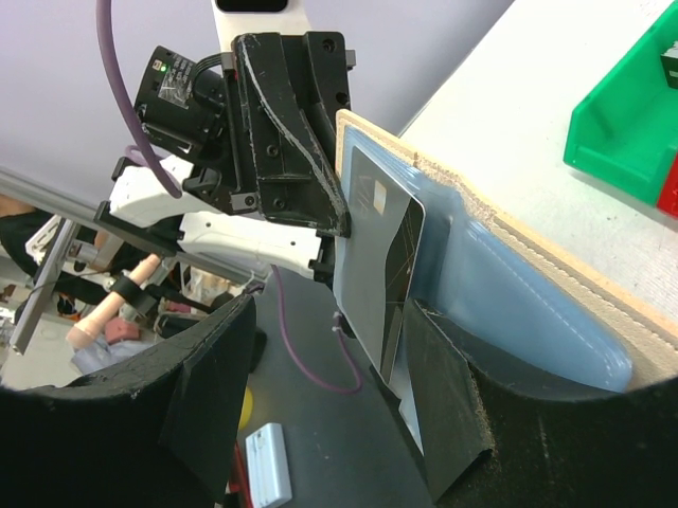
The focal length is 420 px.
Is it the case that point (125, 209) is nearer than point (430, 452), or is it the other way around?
point (430, 452)

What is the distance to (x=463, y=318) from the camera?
134 millimetres

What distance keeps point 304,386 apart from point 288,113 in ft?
1.949

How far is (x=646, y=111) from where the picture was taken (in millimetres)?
479

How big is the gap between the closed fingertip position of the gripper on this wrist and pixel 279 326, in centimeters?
70.2

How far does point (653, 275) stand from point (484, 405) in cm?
45.5

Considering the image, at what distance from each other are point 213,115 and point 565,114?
0.482 metres

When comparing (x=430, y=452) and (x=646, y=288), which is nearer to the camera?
(x=430, y=452)

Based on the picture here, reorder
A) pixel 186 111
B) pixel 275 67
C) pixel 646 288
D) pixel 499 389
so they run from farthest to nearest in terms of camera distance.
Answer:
1. pixel 646 288
2. pixel 186 111
3. pixel 275 67
4. pixel 499 389

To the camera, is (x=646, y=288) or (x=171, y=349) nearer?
(x=171, y=349)

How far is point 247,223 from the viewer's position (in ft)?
1.900

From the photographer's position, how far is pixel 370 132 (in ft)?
0.527

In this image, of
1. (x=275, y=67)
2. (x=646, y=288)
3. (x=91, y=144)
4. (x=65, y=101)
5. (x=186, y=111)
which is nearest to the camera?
(x=275, y=67)

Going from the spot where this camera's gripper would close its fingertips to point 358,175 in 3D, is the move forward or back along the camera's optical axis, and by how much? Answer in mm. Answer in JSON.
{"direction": "forward", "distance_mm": 22}

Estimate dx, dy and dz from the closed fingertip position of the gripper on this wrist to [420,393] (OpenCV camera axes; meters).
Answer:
(0.027, 0.022, -0.029)

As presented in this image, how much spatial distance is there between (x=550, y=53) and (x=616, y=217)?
11.67 inches

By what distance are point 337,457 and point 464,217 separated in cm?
58.1

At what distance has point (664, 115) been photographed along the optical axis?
464 mm

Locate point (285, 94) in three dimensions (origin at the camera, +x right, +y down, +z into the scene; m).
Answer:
(-0.026, -0.079, 0.208)

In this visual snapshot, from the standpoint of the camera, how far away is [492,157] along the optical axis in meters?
0.618

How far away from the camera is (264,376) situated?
2.647 ft

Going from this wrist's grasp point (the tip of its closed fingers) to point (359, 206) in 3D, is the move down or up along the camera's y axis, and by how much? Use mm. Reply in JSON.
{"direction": "up", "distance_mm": 38}

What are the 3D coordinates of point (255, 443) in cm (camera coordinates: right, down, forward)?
(-13.8, 32.6, 70.6)

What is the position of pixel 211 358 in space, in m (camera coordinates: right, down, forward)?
(-0.029, 0.024, 0.095)

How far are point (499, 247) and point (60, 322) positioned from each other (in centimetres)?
318.5

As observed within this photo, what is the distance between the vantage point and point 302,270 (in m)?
0.580

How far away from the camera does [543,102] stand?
58.9 centimetres
